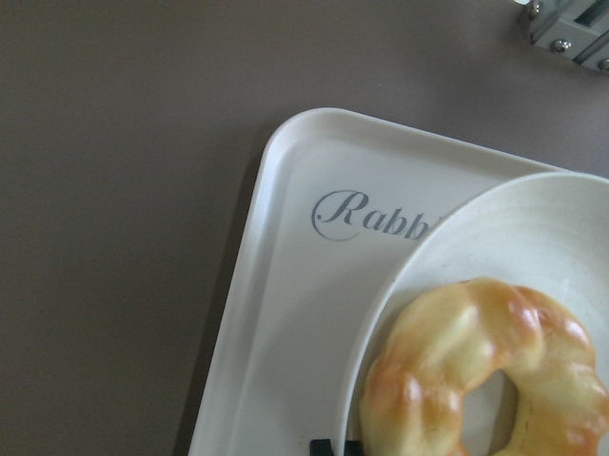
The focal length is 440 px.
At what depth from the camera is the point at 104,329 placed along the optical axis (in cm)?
18.7

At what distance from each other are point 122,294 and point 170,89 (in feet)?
0.334

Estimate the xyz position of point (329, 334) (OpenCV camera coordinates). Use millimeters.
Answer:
(11, 48, 202)

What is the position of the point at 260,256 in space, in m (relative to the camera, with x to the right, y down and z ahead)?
(-0.020, 0.012, 0.202)

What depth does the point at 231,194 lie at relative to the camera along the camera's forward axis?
0.692 feet

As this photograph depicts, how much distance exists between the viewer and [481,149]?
0.233 m

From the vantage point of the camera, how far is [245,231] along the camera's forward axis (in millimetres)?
198

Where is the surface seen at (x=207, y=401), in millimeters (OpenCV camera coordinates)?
(-39, 69, 180)

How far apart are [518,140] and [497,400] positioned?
14.2 centimetres

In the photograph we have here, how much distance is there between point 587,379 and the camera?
172mm

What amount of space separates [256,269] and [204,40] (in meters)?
0.123

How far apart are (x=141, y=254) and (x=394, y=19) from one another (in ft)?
0.620

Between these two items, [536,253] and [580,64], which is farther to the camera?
[580,64]

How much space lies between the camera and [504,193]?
0.566 feet

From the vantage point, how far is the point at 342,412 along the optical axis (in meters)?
0.155

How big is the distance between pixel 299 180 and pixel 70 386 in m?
0.133

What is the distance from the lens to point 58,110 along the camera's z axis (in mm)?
206

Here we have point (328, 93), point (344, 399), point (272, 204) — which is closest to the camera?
point (344, 399)

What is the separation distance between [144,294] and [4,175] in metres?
0.081

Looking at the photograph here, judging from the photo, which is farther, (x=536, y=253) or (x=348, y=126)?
(x=348, y=126)

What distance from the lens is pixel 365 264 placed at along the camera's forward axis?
21.3 centimetres

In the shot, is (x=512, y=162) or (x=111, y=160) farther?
(x=512, y=162)

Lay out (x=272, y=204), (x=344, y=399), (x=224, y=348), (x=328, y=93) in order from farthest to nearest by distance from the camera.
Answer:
(x=328, y=93), (x=272, y=204), (x=224, y=348), (x=344, y=399)
